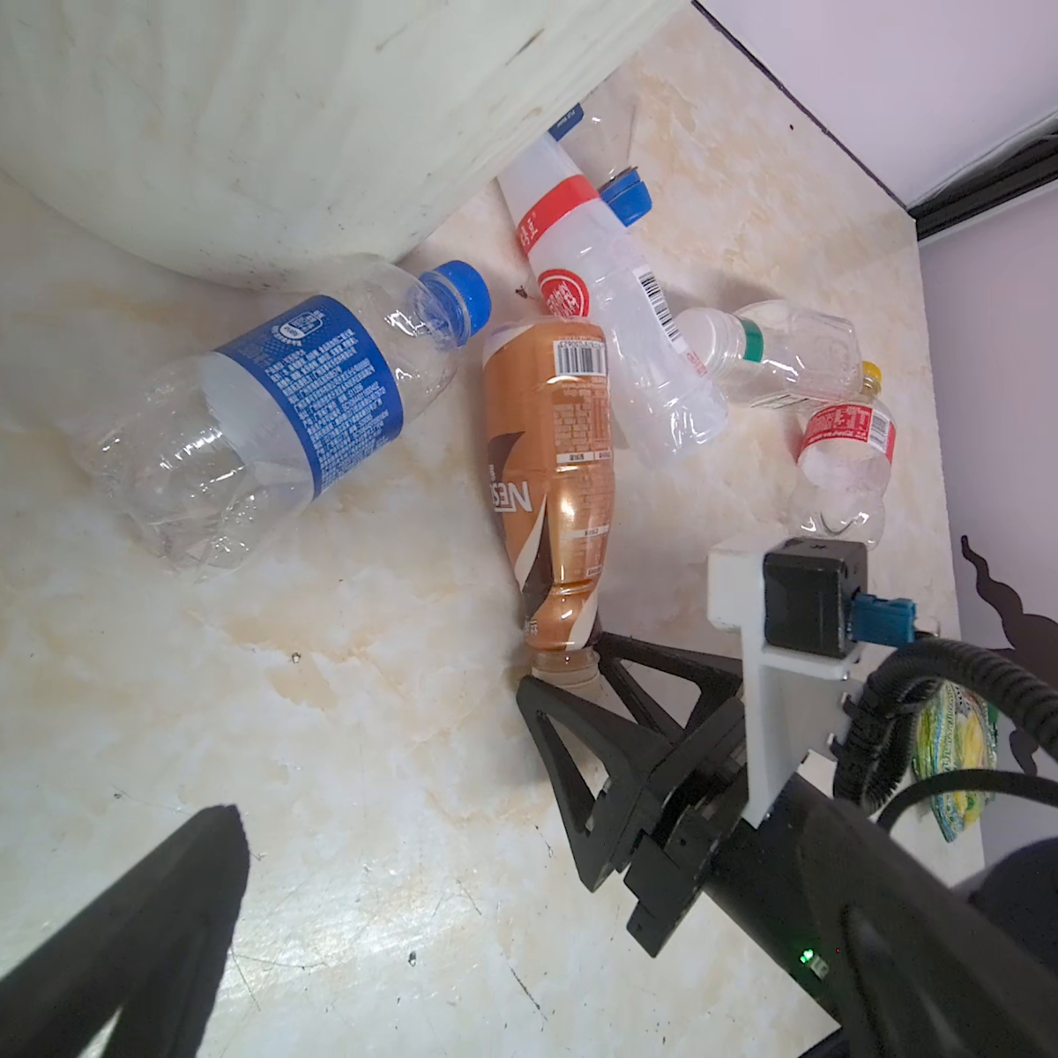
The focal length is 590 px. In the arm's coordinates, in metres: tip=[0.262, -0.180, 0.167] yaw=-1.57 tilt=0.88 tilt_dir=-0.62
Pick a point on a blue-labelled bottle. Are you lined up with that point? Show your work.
Blue-labelled bottle: pixel (260, 413)
Spot straight below the gripper: (268, 731)
Gap right in the image: about -0.024 m
Gap up in the image: about 0.093 m
Image right, in the arm's axes = (cos(yaw), sin(yaw)) = (cos(-1.57), sin(-1.57)) = (0.001, -1.000)
Image up, in the arm's axes = (-sin(yaw), cos(yaw)) = (1.000, 0.001)
Move = gap right * image right + gap up * image up = -0.024 * (0.001, -1.000) + 0.093 * (1.000, 0.001) = (0.093, 0.024) m
Target = tip + move = (0.262, -0.180) + (0.093, 0.024) = (0.355, -0.156) m
Distance to move = sqrt(0.093^2 + 0.024^2) = 0.096 m
Lined up (within 0.02 m)? 0.096 >= 0.02, so no
